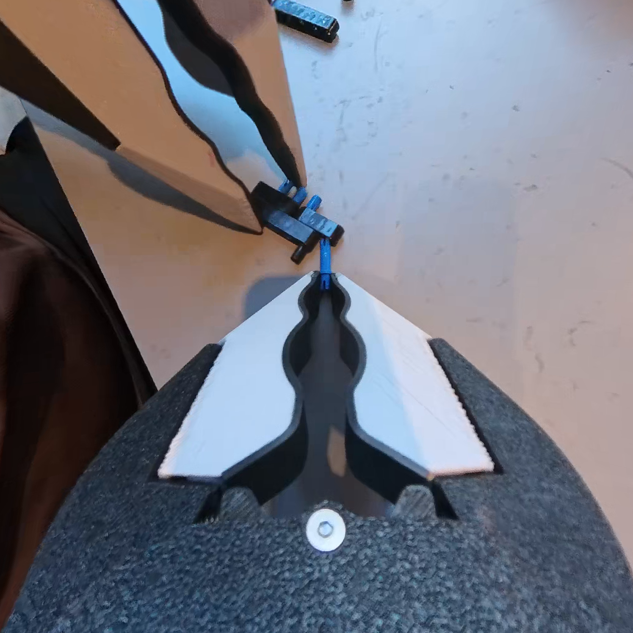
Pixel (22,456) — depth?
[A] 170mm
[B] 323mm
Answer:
A
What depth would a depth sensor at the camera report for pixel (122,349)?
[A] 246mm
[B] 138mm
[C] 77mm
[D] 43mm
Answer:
A
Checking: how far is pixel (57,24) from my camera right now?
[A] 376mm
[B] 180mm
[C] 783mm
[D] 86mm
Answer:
D
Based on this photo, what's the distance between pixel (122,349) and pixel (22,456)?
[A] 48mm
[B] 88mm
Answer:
B
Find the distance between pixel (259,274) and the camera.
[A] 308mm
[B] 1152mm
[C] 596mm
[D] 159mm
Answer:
D
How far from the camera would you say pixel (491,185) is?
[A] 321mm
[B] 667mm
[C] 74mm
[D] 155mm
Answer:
D
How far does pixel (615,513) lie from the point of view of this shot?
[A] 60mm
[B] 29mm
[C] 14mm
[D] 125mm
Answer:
D
